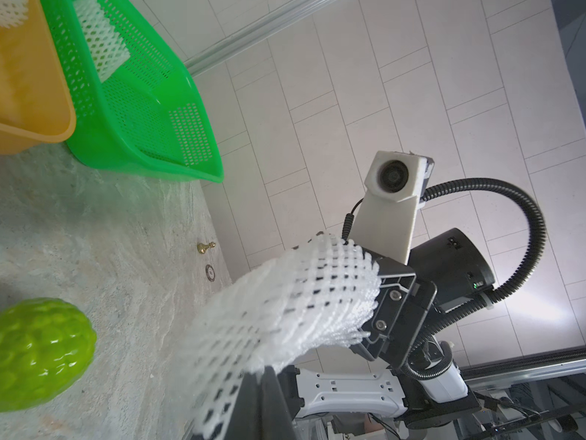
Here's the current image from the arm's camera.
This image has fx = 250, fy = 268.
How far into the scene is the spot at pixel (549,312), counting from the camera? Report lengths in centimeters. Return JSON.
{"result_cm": 67.4}
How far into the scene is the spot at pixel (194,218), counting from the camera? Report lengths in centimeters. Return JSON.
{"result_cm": 55.6}
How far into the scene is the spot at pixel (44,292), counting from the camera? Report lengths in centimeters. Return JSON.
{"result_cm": 20.7}
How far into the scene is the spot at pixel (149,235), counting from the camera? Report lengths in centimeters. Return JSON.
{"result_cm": 38.2}
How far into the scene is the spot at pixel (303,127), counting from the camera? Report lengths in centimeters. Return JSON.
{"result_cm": 70.1}
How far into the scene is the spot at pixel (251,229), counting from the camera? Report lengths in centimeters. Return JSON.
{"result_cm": 73.3}
